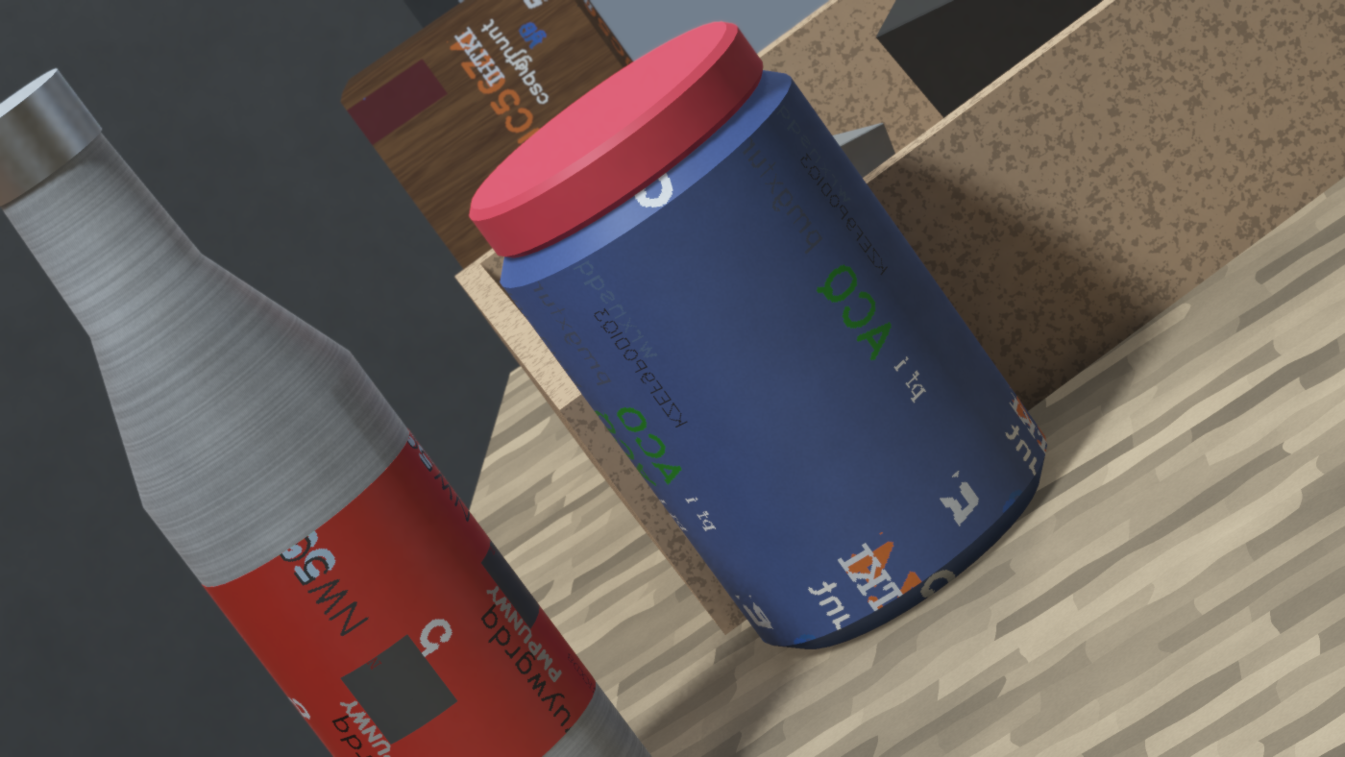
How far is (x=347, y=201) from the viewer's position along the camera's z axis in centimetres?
339.5

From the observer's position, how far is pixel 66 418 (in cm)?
345.9

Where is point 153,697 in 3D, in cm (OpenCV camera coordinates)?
(-40.4, 24.8, 352.4)

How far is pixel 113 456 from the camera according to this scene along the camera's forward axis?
3.466 meters

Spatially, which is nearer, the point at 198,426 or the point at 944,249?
the point at 198,426

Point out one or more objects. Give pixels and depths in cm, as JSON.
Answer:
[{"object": "jar", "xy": [761, 340], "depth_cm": 108.7}]

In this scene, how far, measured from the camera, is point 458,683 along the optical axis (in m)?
1.041

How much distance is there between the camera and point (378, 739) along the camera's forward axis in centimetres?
104.5

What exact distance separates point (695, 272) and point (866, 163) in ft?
0.850

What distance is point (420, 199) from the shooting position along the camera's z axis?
9.447 ft

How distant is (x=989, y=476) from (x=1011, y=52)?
207 millimetres

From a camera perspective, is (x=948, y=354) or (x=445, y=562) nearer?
(x=445, y=562)

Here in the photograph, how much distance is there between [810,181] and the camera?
1096 millimetres

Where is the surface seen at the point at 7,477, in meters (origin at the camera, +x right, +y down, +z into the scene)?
(-0.510, 0.076, 3.476)

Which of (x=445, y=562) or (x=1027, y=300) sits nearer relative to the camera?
(x=445, y=562)

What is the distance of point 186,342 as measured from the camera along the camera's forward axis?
1.029 m

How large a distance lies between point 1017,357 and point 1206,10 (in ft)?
0.339

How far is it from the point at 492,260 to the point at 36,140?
16.07 inches
